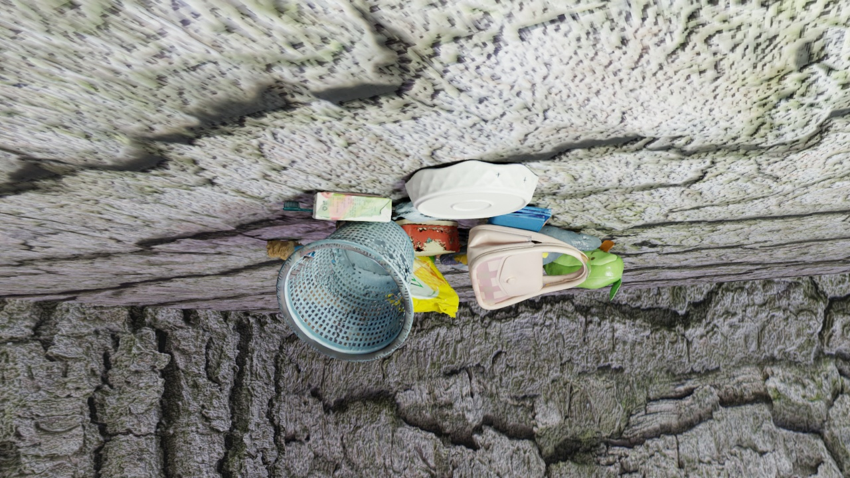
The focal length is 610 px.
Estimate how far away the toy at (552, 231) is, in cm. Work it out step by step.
Opposite edges: (439, 258), (600, 240)
Physical size ~ 34.9 cm
Size in pixels = sqrt((600 - 439)**2 + (258 - 240)**2) = 162 px
Distance = focal length * physical size / size in pixels = 610 * 34.9 / 162 = 131.4 cm
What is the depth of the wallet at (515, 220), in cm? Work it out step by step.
Opposite edges: (488, 218), (542, 227)
Physical size ~ 10.3 cm
Size in pixels = sqrt((542 - 488)**2 + (227 - 218)**2) = 55 px
Distance = focal length * physical size / size in pixels = 610 * 10.3 / 55 = 114.2 cm
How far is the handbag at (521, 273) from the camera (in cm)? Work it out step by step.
Opposite edges: (468, 266), (588, 266)
Physical size ~ 23.5 cm
Size in pixels = 588 - 468 = 120 px
Distance = focal length * physical size / size in pixels = 610 * 23.5 / 120 = 119.5 cm
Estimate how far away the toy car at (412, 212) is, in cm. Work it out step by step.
Opposite edges: (393, 214), (437, 219)
Physical size ~ 7.8 cm
Size in pixels = sqrt((437 - 393)**2 + (219 - 214)**2) = 44 px
Distance = focal length * physical size / size in pixels = 610 * 7.8 / 44 = 108.1 cm
